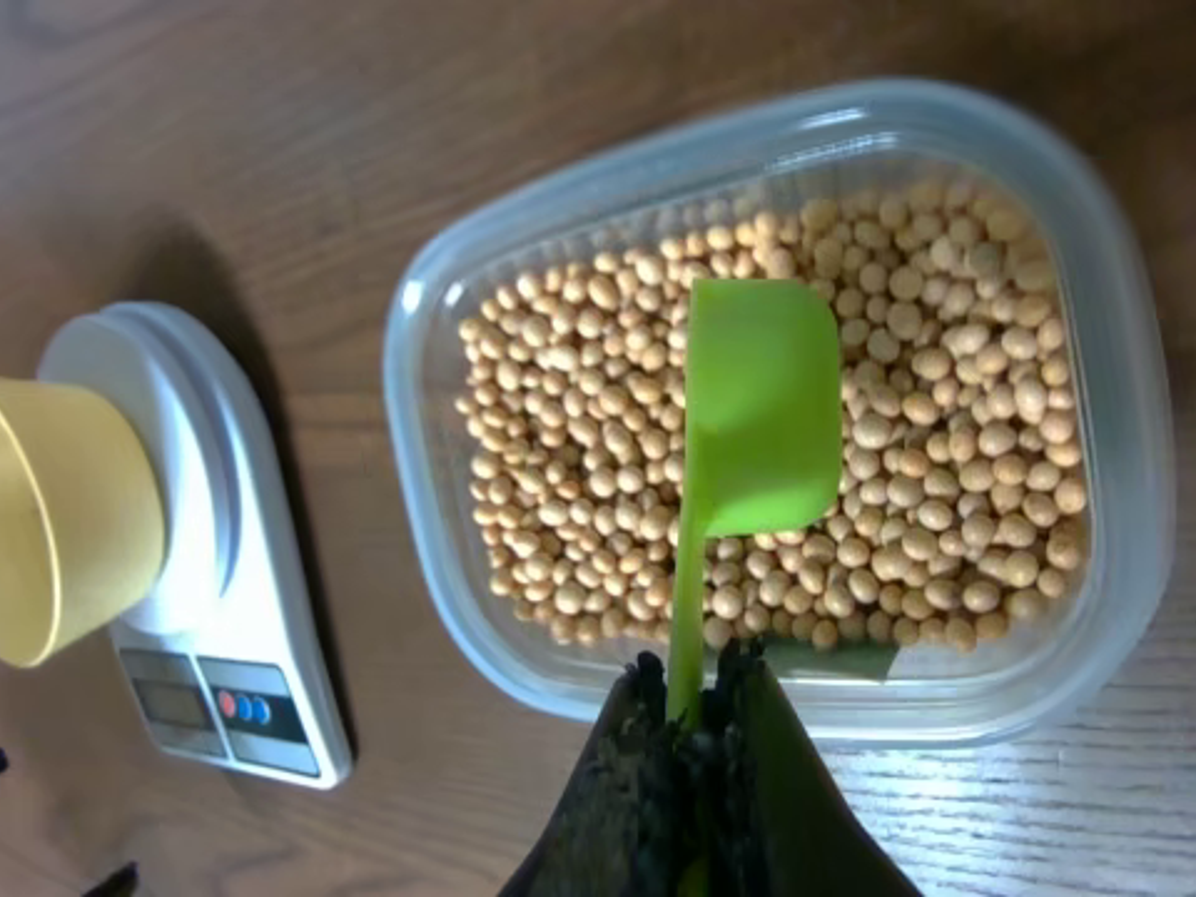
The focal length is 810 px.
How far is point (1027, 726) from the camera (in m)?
0.131
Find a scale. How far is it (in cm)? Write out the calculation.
Location: (215, 639)
Edges: (125, 301), (256, 774)
Size in the image = √((256 − 125)² + (774 − 301)²) = 491 px
True size ≈ 22.0 cm
Depth = focal length × true size ÷ size in the image = 810 × 22.0 ÷ 491 = 36.3 cm
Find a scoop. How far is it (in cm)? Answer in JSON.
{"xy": [763, 432], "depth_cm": 11.5}
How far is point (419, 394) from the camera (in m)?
0.196
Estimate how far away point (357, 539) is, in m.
0.329
